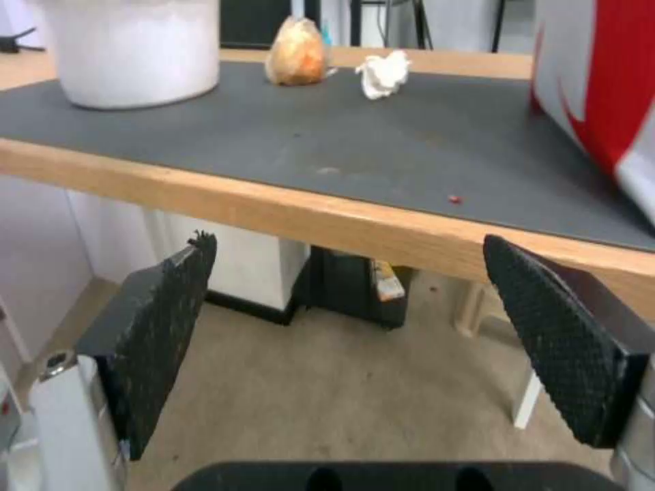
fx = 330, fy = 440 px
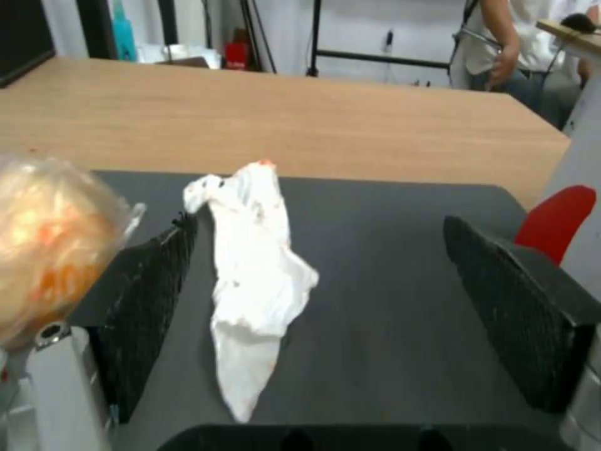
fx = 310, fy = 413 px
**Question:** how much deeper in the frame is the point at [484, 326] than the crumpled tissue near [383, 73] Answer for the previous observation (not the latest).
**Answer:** around 32.9 inches

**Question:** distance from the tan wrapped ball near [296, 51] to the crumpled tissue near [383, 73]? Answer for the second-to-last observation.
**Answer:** around 5.0 inches

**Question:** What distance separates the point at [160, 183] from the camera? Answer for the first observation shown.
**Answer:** around 10.6 inches

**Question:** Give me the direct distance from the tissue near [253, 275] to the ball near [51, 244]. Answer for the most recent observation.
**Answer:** around 4.3 inches

